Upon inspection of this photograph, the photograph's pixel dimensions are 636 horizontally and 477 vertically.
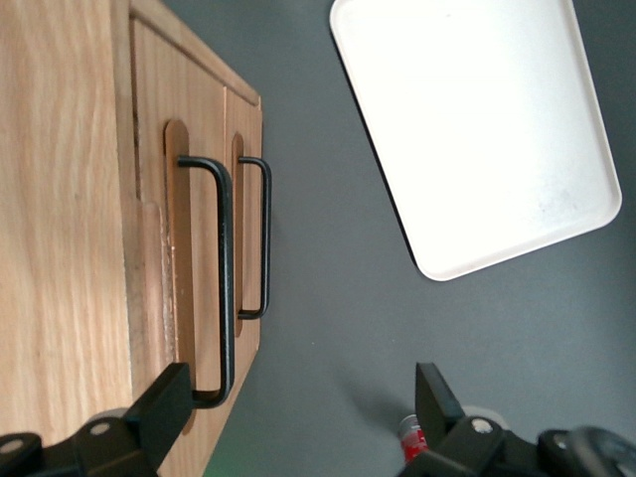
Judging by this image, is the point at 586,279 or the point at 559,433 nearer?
the point at 559,433

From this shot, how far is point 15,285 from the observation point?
192 mm

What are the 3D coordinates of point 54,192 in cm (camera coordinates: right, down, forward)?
(-12.8, -2.2, 18.1)

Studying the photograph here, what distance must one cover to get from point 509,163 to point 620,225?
17.1cm

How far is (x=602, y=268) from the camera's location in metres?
0.511

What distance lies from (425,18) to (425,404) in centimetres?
48.1

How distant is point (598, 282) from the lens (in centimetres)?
51.5

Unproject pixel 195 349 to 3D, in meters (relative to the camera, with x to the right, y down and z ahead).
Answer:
(-0.091, 0.079, 0.271)

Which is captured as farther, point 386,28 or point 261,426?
point 261,426

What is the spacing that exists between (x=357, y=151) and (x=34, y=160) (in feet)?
1.236

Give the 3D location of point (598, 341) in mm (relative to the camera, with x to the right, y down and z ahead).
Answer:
(386, 143, 530)

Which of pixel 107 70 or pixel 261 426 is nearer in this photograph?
pixel 107 70

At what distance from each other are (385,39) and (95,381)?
465 mm

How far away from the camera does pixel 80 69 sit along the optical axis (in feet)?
0.556

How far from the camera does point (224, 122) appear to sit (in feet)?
1.098

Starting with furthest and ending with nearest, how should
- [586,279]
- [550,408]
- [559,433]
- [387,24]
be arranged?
1. [550,408]
2. [586,279]
3. [387,24]
4. [559,433]

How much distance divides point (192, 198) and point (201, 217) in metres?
0.023

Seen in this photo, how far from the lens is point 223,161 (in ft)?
1.108

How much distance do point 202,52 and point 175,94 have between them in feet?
0.198

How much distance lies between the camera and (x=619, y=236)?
0.502 metres

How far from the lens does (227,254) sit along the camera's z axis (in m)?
0.241

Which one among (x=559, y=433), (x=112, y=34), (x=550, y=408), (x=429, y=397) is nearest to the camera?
(x=559, y=433)

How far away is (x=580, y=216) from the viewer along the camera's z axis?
499mm
